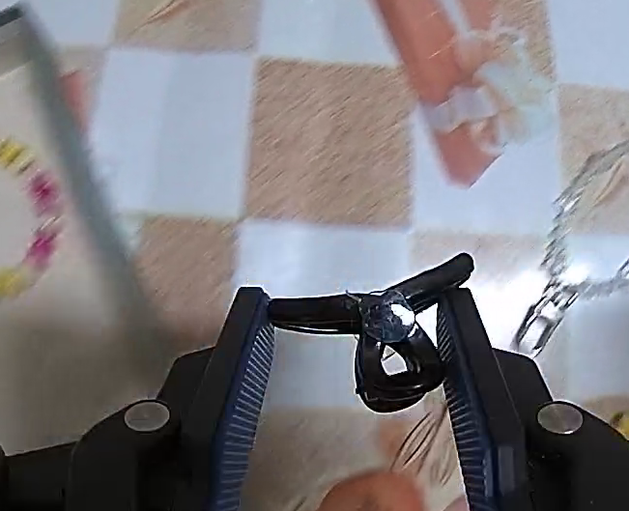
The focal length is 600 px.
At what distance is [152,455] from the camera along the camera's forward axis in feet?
0.26

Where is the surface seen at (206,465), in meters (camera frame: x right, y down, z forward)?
(-0.015, 0.030, 0.079)

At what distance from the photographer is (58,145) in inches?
8.27

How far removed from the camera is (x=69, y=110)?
0.21 meters

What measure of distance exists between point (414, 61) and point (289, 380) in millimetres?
133

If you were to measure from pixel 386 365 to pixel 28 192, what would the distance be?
15.5 cm

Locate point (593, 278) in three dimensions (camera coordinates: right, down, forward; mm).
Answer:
(110, 12, 219)

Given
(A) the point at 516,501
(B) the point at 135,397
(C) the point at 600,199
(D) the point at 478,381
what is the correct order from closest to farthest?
(A) the point at 516,501 → (D) the point at 478,381 → (B) the point at 135,397 → (C) the point at 600,199

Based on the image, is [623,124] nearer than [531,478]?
No

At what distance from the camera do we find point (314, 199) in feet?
0.72

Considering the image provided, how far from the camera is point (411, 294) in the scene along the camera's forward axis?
120 mm

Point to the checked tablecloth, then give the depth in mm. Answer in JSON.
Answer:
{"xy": [330, 111], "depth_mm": 225}

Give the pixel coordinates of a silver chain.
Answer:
(615, 237)

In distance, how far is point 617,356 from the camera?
21.5 cm

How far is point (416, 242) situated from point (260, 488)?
107 mm

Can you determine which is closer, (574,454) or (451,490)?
(574,454)

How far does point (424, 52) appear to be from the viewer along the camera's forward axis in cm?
23.0

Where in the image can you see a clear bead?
[385, 333]

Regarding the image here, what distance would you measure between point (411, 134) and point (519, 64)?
59 mm

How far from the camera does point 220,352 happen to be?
101 millimetres
